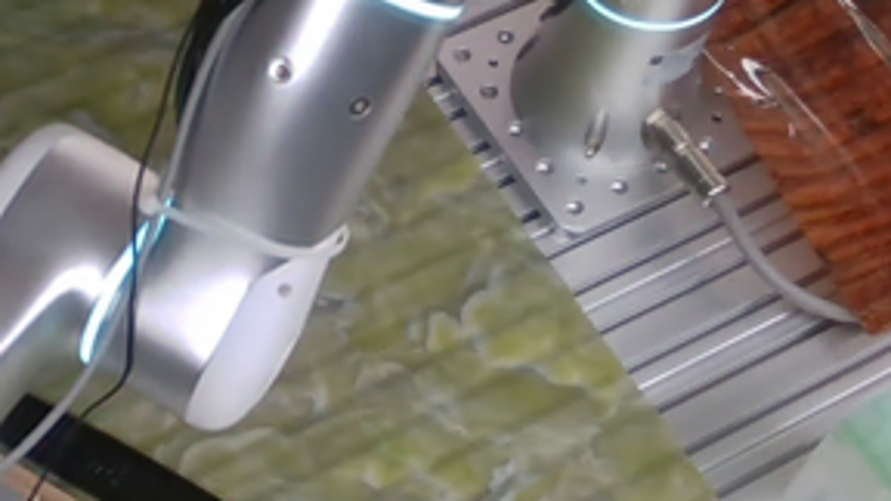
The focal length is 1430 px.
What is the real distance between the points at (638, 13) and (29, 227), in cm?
59.9
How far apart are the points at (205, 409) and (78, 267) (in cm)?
9.1
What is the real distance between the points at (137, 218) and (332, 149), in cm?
10.6
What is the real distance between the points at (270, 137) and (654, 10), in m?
0.55
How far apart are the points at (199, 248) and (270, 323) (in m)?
0.05
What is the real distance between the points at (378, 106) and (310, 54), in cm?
4.1
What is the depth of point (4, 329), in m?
0.63
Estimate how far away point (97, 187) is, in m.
0.68
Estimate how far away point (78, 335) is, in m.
0.67
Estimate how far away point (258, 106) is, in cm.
61.7
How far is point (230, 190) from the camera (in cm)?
63.8
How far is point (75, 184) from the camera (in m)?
0.68
